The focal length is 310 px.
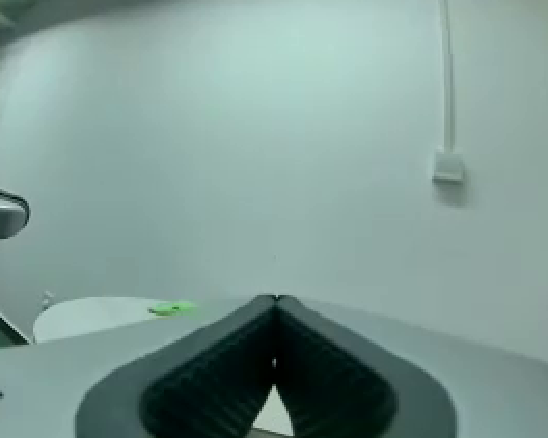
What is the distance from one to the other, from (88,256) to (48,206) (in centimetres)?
46.2

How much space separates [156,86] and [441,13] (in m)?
1.240

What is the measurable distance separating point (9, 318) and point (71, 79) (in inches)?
61.67

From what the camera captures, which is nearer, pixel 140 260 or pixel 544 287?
pixel 544 287

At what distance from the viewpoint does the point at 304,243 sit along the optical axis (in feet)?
3.378

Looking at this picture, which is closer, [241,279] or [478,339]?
[478,339]

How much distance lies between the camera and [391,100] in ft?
3.092

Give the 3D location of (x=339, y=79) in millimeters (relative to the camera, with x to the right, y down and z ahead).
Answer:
(233, -481, 1008)

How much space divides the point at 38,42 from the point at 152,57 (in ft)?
4.764

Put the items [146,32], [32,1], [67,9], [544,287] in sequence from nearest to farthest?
[544,287] < [146,32] < [67,9] < [32,1]

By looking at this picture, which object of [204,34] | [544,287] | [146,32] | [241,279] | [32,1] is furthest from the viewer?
[32,1]

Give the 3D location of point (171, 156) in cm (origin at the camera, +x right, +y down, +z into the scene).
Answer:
(-42.7, -24.8, 124.1)

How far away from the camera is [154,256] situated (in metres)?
1.243

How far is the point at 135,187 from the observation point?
51.29 inches

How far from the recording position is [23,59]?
190.0 centimetres

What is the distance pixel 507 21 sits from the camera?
0.793 metres

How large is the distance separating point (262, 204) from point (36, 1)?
117.86 inches

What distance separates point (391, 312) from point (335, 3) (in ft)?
3.706

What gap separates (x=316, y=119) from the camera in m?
1.032

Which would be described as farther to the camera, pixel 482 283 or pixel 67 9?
pixel 67 9

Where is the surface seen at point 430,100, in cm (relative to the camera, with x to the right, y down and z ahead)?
(51.1, -36.5, 89.7)

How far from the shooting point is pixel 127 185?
1321 mm

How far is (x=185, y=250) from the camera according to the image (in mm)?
1190
